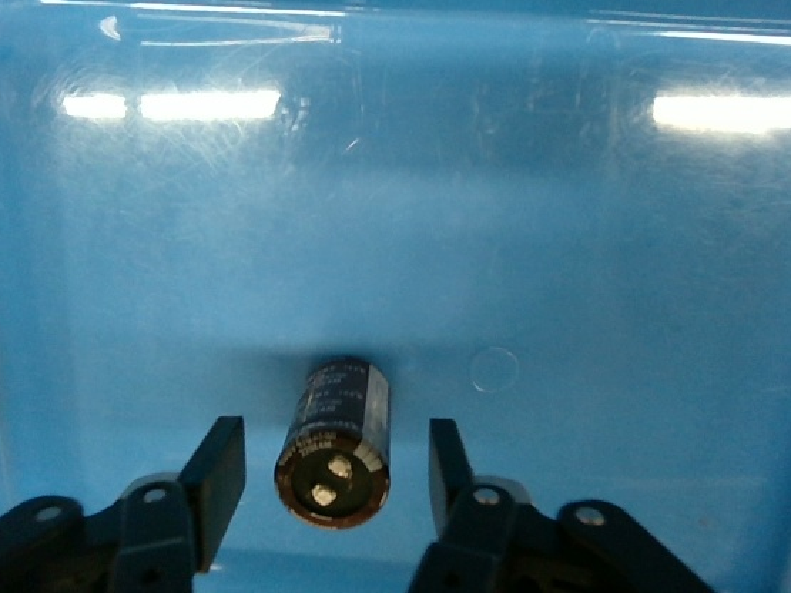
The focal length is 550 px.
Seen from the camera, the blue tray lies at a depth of 17.5 centimeters.
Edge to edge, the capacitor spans 2.8 centimeters.
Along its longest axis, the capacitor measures 5.1 centimeters.
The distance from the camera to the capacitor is 14.1 centimeters.
